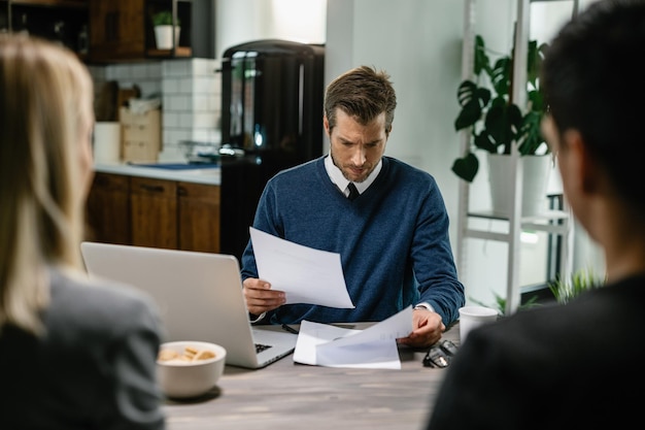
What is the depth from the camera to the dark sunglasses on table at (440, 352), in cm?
152.9
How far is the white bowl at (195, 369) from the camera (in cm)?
128.1
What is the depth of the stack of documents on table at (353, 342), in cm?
154.8
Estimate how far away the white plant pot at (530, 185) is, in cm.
353.3
